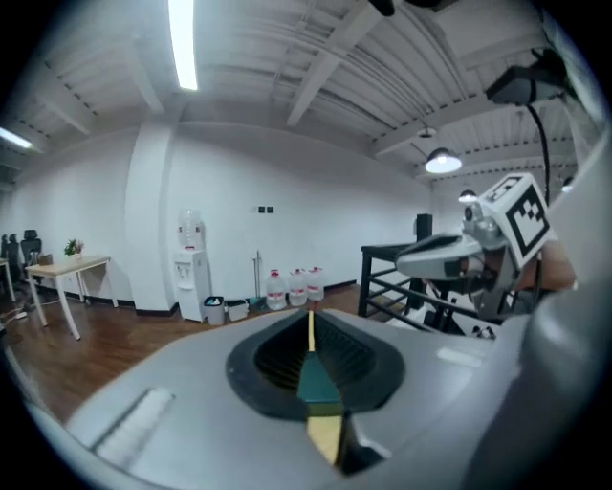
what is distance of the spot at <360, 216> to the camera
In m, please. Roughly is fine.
Approximately 2.40 meters.
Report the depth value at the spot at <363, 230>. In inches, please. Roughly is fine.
Approximately 97 inches.
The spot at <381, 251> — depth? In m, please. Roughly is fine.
Approximately 0.85 meters.
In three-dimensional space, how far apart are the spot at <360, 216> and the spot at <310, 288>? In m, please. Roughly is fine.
Approximately 1.48 meters.
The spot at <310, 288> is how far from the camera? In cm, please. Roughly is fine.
Approximately 196 centimeters.
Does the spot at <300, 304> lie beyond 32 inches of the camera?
Yes.
